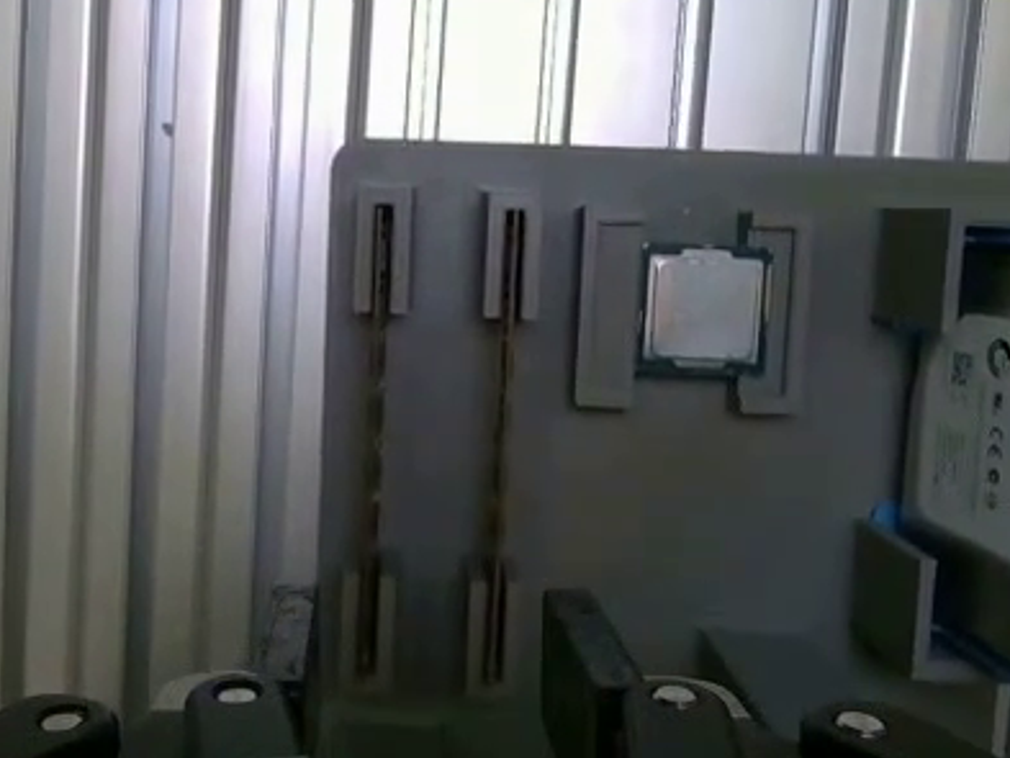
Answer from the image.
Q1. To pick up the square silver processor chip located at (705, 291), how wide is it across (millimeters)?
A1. 33 mm.

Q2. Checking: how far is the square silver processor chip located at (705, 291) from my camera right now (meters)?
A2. 0.283 m.

